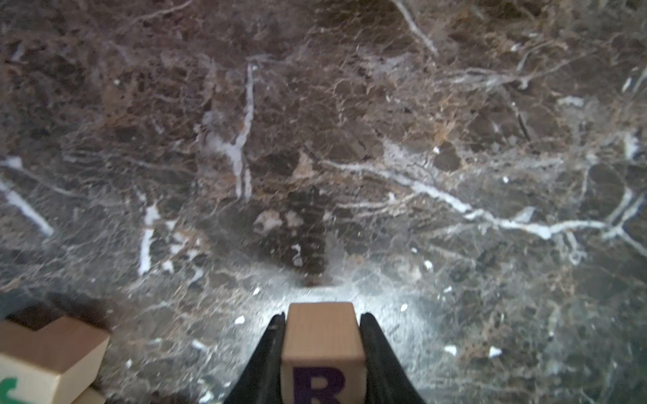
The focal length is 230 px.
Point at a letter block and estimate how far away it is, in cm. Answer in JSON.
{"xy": [322, 355], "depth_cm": 7.1}
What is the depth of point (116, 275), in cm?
13.2
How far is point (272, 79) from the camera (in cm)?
12.8
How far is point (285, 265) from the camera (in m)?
0.135
